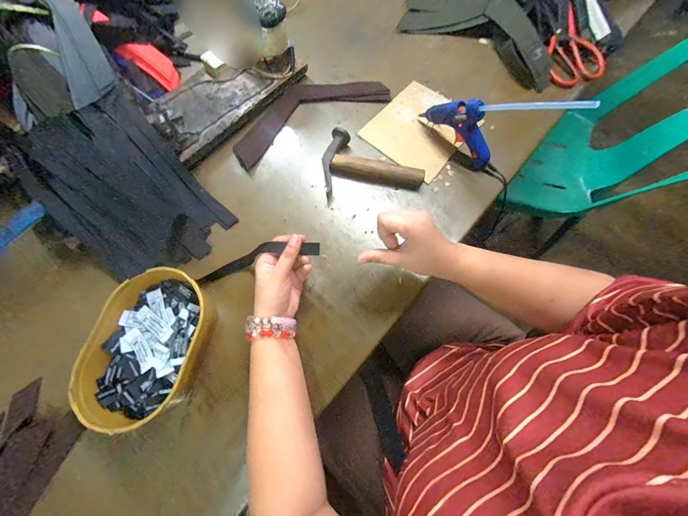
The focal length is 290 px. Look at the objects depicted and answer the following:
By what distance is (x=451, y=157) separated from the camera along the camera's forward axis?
1.629 ft

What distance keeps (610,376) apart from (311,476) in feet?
0.905

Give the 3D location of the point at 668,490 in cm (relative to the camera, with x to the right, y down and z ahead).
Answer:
(15.7, 11.2, 14.0)

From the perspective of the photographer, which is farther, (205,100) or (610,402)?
(205,100)

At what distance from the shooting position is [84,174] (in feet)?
1.351

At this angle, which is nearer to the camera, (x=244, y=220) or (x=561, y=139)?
(x=244, y=220)

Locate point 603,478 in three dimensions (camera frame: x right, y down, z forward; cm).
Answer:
(13.9, 11.8, 15.5)

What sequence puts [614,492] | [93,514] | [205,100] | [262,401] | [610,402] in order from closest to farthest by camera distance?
[614,492] → [610,402] → [262,401] → [93,514] → [205,100]

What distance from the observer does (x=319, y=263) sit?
441 millimetres

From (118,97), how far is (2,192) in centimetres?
25.4

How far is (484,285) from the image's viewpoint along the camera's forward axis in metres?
0.339

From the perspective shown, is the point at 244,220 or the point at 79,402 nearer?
the point at 79,402

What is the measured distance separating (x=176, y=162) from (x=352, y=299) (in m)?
0.355

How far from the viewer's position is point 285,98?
1.764ft

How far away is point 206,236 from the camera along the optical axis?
462mm

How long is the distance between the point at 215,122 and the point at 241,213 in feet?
0.564

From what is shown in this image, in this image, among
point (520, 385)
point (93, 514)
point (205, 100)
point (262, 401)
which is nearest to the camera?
point (520, 385)

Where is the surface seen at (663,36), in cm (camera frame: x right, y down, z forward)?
(170.0, -118.1, 154.4)

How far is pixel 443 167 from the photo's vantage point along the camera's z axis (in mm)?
491

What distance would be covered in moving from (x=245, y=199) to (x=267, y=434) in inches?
13.77

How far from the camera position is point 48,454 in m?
0.358

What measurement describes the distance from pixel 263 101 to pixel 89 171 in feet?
0.957

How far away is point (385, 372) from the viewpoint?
20.12 inches
